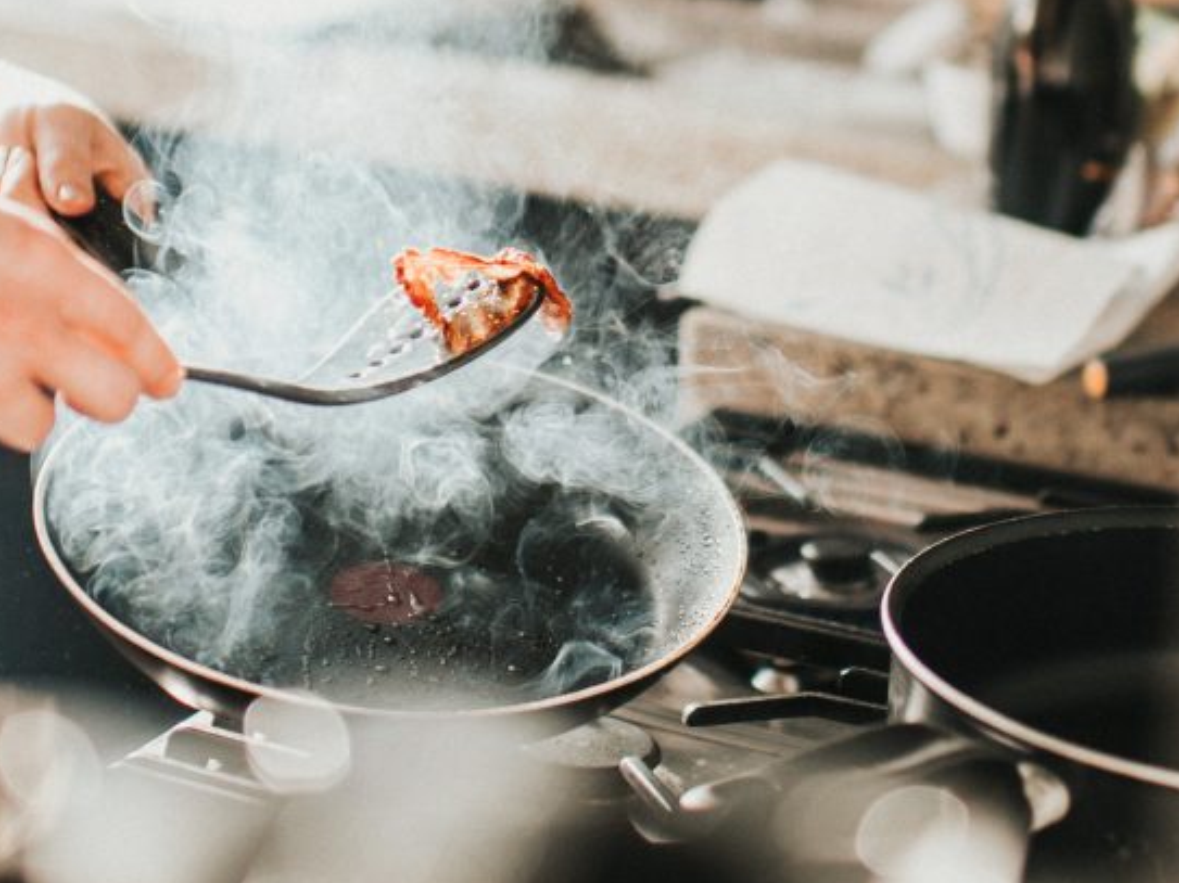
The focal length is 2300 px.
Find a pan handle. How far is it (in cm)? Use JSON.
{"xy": [878, 779], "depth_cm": 70.1}
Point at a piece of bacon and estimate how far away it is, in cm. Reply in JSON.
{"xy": [483, 309], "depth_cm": 92.4}
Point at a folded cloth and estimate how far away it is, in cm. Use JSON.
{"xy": [926, 270], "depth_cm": 122.4}
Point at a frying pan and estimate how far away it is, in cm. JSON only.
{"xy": [1097, 704], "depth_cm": 86.0}
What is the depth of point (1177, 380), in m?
1.120
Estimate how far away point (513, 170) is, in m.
1.415
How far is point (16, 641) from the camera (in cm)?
115.9
